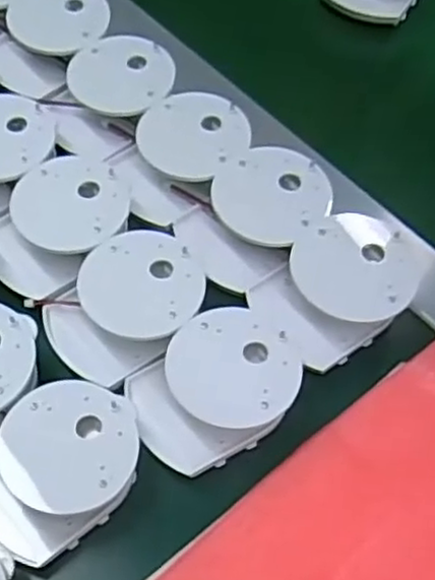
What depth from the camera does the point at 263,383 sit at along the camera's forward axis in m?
0.34

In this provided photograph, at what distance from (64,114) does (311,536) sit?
0.932 ft

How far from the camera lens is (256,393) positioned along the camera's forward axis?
0.34 meters

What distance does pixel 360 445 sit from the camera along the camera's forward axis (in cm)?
35.0

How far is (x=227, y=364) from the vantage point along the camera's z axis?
347 mm

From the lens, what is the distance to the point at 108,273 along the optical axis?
370mm

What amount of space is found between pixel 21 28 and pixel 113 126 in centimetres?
8.6

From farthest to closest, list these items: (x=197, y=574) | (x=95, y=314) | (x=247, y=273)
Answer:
1. (x=247, y=273)
2. (x=95, y=314)
3. (x=197, y=574)

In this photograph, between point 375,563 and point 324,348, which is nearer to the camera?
point 375,563

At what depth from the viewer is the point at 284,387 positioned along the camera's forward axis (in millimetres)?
341

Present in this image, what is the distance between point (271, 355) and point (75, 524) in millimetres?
121

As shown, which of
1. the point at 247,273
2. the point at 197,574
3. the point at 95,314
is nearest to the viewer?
the point at 197,574

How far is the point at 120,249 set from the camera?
379 mm

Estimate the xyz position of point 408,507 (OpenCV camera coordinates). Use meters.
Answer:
(0.087, 0.100, 0.335)

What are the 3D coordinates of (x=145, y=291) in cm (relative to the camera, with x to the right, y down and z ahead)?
(-3.6, 0.1, 36.6)

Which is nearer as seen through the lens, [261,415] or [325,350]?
[261,415]

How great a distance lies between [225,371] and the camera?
345 mm

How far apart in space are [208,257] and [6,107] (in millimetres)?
151

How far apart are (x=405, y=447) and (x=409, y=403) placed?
23 millimetres

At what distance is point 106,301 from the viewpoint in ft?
1.18

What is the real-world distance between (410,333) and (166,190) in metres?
0.16

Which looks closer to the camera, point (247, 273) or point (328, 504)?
point (328, 504)

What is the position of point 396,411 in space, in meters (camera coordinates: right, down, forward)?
(0.086, 0.060, 0.360)
